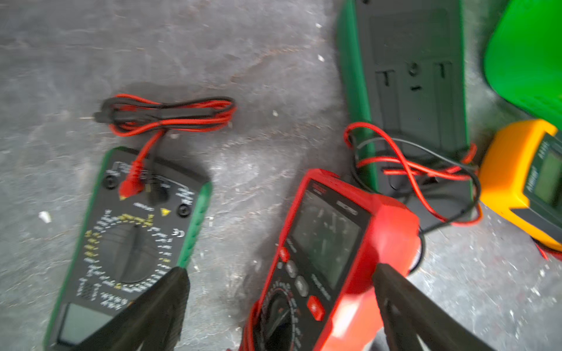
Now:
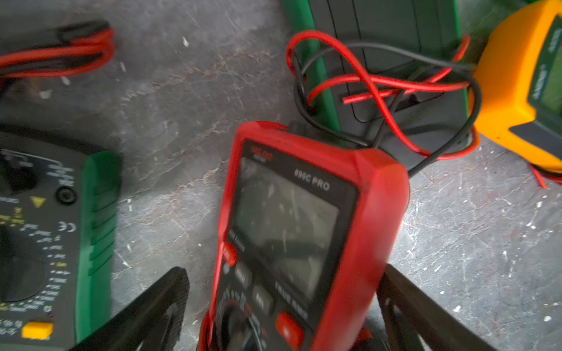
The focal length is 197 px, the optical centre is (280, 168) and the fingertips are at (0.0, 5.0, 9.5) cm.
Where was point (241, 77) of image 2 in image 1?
[309, 140]
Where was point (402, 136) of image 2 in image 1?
[425, 202]
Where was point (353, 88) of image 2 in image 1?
[391, 164]
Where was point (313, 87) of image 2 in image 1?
[363, 158]
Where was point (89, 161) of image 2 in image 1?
[203, 188]
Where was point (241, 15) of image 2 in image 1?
[315, 100]
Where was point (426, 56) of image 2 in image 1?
[443, 156]
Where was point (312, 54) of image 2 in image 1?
[366, 137]
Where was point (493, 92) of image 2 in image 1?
[496, 181]
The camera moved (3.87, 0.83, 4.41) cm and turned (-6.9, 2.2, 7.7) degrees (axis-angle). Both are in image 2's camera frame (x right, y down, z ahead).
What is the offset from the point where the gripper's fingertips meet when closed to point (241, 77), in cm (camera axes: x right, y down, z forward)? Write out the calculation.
In image 1: (309, 140)
Lens distortion: small
Without the rotation = (309, 140) rotated by (6.9, -2.2, -7.7) degrees = (296, 112)
Disparity in x = 296 - 241 = 55 px
Pixels from centre = 296 - 280 = 16 px
Depth = (focal length * move right - pixels from centre * move ahead) / disparity = (197 * 3.87 - 16 * 4.41) / 55 = (762.39 - 70.56) / 55 = 691.83 / 55 = 12.6 cm
Right of the camera ~ -2.5 cm
Down from the camera ~ -5.4 cm
Offset = (right, down, depth) - fingertips = (-2.5, -5.4, 12.6) - (0.0, 5.0, 9.5) = (-2.5, -10.4, 3.1) cm
Would the fingertips close on that exact spot? no
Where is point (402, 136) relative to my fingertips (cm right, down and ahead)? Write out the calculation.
In image 1: (425, 202)
Lens distortion: small, but non-square pixels can throw off triangulation
Estimated depth ~ 9.8 cm
Right of the camera = (x - centre x) * depth / focal length = (402 - 280) * 9.8 / 197 = 6.1 cm
Down from the camera = (y - centre y) * depth / focal length = (136 - 168) * 9.8 / 197 = -1.6 cm
Offset = (right, down, depth) - fingertips = (6.1, -1.6, 9.8) - (0.0, 5.0, 9.5) = (6.1, -6.6, 0.3) cm
Would the fingertips close on that exact spot? no
